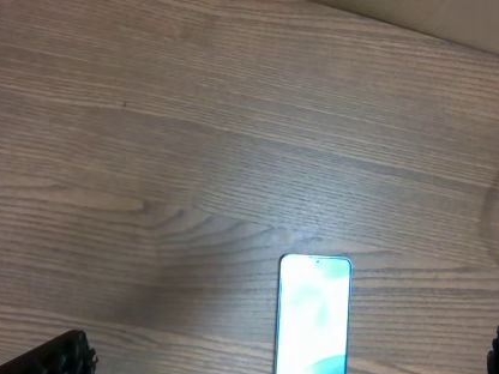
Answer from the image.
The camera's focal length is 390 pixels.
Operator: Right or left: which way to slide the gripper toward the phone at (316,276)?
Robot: right
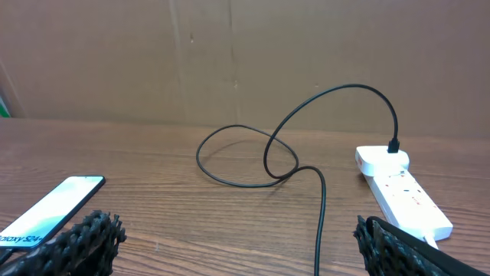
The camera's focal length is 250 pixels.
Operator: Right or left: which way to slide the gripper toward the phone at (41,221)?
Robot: left
